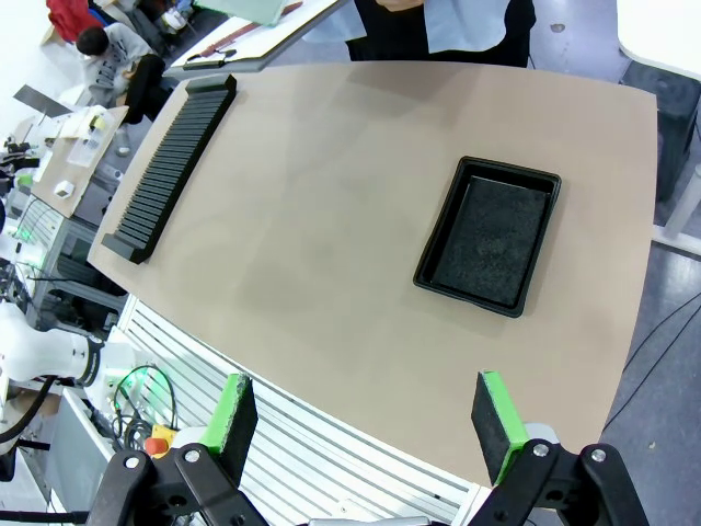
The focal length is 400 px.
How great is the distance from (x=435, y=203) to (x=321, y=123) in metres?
0.286

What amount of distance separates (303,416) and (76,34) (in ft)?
11.399

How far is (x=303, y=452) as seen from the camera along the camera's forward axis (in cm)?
65.0

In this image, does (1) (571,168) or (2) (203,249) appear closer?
(1) (571,168)

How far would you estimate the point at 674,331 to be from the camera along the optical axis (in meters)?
0.957

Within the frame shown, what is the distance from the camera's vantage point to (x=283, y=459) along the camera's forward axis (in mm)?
663

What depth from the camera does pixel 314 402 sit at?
516mm

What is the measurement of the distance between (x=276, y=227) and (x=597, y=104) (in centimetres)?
54.9

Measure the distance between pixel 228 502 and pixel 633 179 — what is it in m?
0.554

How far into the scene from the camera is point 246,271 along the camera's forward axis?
0.644 metres

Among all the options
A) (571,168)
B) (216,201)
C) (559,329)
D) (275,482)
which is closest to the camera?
(559,329)

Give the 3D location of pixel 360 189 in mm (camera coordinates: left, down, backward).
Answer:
(-14, -124, -597)

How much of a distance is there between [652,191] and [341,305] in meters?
0.459

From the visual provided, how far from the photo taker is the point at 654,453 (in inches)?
34.06

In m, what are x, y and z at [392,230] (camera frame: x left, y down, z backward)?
(-0.057, -0.055, -0.550)

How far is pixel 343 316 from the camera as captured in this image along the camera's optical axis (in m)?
0.541

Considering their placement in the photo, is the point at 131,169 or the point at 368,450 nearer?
the point at 368,450

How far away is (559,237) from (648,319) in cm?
92.3

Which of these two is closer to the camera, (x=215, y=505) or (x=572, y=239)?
(x=215, y=505)

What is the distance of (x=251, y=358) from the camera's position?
0.585m

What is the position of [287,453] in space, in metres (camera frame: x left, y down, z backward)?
(0.118, 0.335, -0.663)

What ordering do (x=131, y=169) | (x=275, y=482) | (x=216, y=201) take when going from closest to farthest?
(x=275, y=482) < (x=216, y=201) < (x=131, y=169)

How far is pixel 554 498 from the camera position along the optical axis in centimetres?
8.2
